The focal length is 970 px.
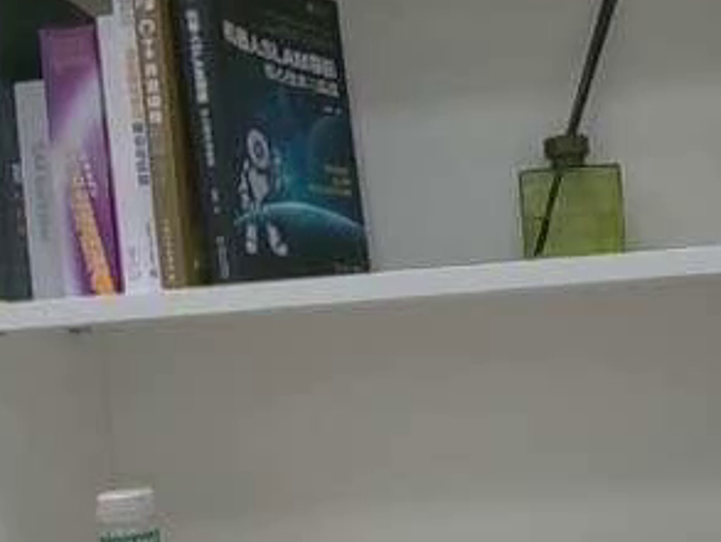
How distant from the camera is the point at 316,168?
843mm

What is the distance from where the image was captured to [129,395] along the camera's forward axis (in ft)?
3.09

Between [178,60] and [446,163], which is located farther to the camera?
[446,163]

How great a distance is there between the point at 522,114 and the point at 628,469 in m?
0.34

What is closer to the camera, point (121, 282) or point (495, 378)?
point (121, 282)

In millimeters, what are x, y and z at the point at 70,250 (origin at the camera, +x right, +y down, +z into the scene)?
(-212, -13, 775)

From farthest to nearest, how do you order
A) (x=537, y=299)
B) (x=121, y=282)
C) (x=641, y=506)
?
(x=641, y=506), (x=121, y=282), (x=537, y=299)

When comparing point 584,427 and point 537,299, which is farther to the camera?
point 584,427

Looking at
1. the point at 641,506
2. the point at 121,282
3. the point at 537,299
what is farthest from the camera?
the point at 641,506

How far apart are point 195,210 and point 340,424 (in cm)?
26.3

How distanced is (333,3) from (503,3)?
0.15 m

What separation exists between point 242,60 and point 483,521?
1.462ft

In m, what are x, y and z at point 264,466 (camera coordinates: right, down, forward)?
(-0.087, 0.183, 0.916)

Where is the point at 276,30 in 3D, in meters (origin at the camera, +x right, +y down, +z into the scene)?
(-0.064, -0.192, 0.833)

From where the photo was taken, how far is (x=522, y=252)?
783mm

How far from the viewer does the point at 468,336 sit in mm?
885

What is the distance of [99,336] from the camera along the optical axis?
940 mm

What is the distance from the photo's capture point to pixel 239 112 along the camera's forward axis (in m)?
0.77

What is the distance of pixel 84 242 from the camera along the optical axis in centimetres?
77.1

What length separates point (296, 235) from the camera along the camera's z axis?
2.631ft

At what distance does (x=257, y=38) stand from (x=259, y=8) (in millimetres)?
27

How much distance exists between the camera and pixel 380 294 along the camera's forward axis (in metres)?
0.55

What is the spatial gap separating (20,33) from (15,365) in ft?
0.83
